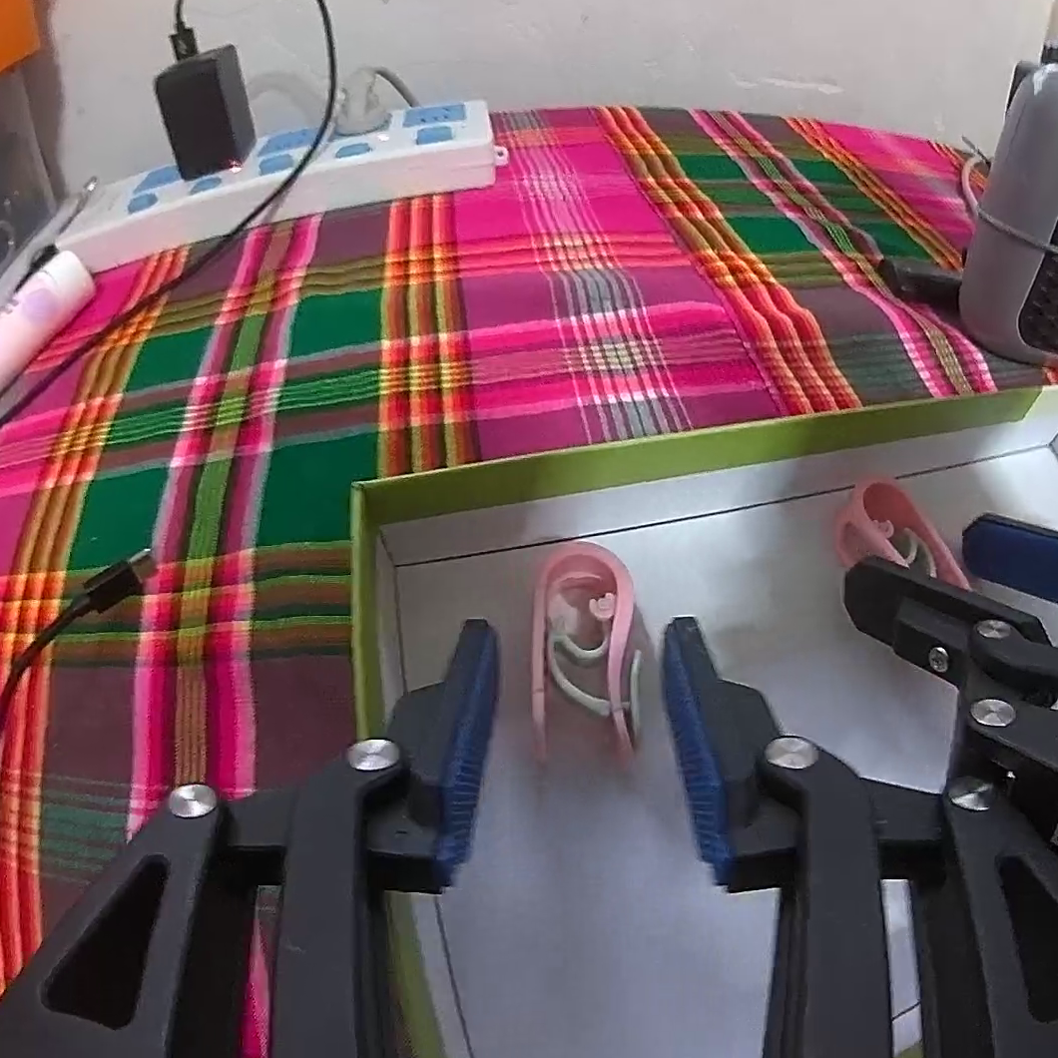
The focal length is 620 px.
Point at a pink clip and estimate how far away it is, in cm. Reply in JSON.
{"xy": [581, 565], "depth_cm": 13.6}
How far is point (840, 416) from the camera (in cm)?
14.3
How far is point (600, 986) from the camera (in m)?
0.094
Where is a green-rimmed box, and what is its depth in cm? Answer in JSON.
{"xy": [581, 961], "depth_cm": 9.7}
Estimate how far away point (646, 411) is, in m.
0.188
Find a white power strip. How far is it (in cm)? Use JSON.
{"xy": [426, 150], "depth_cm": 25.7}
